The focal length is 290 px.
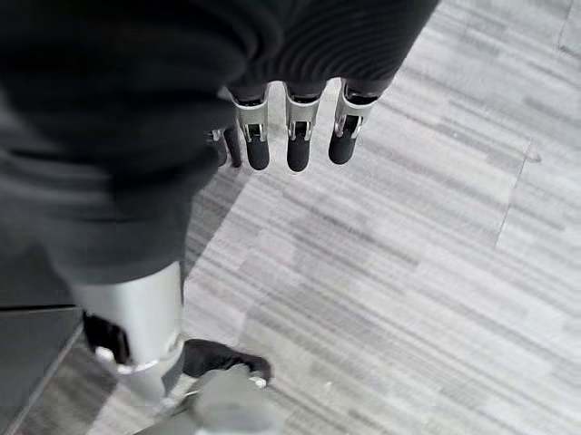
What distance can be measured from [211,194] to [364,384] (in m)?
0.483

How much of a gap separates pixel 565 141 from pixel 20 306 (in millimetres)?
1036

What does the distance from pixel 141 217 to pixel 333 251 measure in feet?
1.811

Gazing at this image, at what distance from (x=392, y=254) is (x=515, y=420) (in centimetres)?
37.3

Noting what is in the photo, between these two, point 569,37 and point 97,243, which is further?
point 569,37

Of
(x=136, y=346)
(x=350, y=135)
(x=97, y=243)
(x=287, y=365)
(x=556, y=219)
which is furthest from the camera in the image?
(x=556, y=219)

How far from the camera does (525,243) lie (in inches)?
23.79

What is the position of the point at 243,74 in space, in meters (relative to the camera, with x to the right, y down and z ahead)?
(-0.009, -0.042, 0.078)

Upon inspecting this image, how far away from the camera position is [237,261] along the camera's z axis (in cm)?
58.4

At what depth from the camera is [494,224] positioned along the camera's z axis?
0.614 m

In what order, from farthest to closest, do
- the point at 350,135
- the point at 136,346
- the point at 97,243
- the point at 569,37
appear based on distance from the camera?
1. the point at 569,37
2. the point at 350,135
3. the point at 136,346
4. the point at 97,243

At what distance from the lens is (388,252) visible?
59.5cm

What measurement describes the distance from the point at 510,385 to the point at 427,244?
0.301 m

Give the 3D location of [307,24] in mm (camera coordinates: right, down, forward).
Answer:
(7, -48, 67)

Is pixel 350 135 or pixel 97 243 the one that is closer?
pixel 97 243

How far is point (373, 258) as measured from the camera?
59.1 cm

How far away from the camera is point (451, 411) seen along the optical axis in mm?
526

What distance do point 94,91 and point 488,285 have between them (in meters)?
0.719

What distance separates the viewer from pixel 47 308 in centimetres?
28.2

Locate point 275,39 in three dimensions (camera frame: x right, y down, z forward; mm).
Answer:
(0, -45, 67)

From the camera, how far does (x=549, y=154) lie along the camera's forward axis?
0.658 m

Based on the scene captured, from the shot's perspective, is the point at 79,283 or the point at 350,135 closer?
the point at 79,283

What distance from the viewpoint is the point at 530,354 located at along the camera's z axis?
0.550 metres
